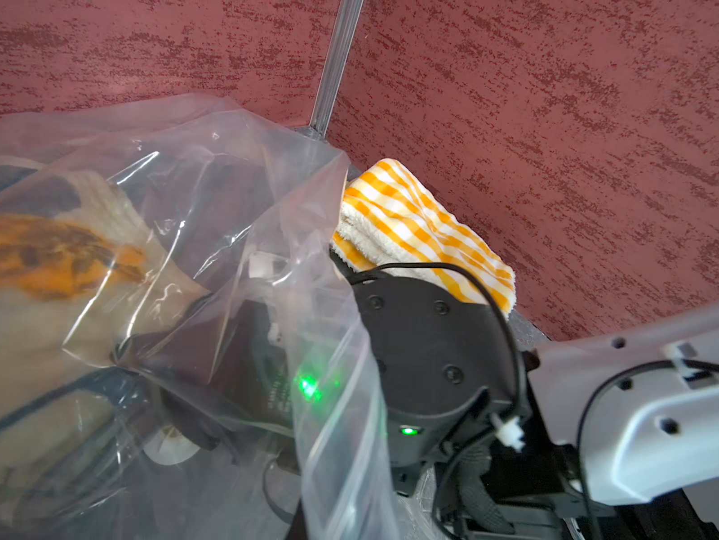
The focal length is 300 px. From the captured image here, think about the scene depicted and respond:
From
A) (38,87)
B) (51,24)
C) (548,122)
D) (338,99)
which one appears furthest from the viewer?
(338,99)

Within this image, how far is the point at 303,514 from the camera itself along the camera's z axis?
0.205 feet

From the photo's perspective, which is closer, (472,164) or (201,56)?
(201,56)

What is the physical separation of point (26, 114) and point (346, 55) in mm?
579

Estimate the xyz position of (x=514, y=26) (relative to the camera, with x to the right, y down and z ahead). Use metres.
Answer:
(0.242, -0.360, 0.492)

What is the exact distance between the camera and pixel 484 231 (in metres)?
0.64

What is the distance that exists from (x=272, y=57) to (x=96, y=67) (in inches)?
11.72

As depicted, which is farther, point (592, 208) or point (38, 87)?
point (592, 208)

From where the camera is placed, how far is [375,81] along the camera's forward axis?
26.19 inches

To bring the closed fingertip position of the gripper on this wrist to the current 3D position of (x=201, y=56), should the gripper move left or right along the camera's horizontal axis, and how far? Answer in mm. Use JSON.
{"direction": "left", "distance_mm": 254}

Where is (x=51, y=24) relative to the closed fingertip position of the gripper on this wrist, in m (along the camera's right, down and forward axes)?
(-0.362, -0.325, 0.235)

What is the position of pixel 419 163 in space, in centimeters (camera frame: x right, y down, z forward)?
(12.8, -21.7, 67.0)

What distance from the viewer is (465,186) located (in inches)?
24.69

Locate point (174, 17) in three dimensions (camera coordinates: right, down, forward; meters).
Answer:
(-0.269, -0.343, 0.415)

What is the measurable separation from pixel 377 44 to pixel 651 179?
1.721 feet

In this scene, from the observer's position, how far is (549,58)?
48.1cm

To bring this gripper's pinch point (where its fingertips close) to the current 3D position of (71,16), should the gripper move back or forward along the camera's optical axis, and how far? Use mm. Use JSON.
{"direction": "forward", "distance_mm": 243}

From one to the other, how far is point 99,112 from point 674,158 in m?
0.81

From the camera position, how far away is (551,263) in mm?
581

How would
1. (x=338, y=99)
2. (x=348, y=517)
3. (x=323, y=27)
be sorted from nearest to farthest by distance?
(x=348, y=517)
(x=323, y=27)
(x=338, y=99)

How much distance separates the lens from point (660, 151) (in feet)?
1.47

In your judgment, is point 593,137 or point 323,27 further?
point 323,27

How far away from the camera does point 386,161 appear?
468 millimetres

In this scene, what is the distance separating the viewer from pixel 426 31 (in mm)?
570

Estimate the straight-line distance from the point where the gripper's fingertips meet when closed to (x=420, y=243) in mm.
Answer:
309

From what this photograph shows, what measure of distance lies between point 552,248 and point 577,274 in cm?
5.6

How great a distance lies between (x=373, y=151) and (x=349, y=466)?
724mm
